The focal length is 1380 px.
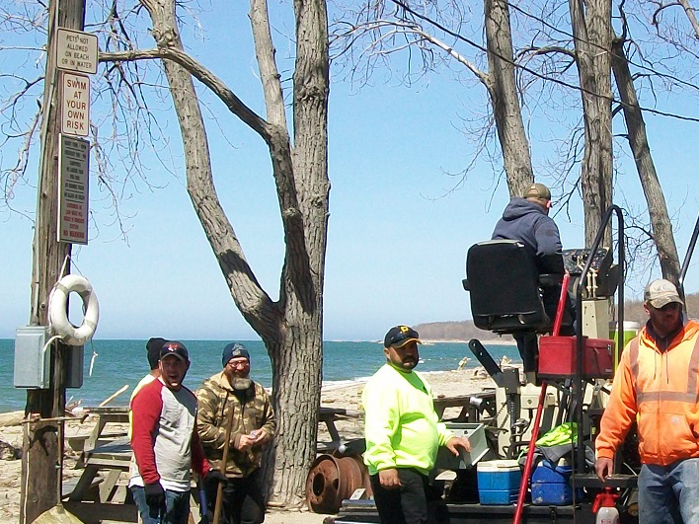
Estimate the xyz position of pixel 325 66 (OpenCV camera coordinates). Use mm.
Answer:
(-205, -1798, 12987)

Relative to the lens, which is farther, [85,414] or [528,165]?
[85,414]

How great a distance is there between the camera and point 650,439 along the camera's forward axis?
6.71 m

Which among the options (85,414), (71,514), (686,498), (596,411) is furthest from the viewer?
(85,414)

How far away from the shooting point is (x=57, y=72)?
9766 mm

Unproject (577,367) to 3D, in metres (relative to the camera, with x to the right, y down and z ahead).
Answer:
(1.23, 0.57, 7.38)

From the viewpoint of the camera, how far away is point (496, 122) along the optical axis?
15896 mm

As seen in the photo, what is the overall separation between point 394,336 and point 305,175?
18.2 ft

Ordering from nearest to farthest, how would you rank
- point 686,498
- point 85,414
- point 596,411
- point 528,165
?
point 686,498
point 596,411
point 528,165
point 85,414

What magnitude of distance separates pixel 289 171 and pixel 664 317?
6057 millimetres

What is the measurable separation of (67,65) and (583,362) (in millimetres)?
4320

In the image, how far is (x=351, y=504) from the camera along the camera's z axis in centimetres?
802

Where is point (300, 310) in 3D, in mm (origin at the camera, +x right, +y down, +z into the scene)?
(-432, 445, 12726)

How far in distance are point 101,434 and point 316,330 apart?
5461 millimetres

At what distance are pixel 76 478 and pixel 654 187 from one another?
917cm

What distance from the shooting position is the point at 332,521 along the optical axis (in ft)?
28.1

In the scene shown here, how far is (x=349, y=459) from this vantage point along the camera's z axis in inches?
509

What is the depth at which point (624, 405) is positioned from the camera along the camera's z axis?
692 centimetres

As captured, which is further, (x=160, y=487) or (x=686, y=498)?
(x=160, y=487)

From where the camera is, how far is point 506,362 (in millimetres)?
8932

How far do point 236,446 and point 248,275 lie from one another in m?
4.18

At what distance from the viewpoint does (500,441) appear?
8217 mm

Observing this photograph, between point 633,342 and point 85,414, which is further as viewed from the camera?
point 85,414
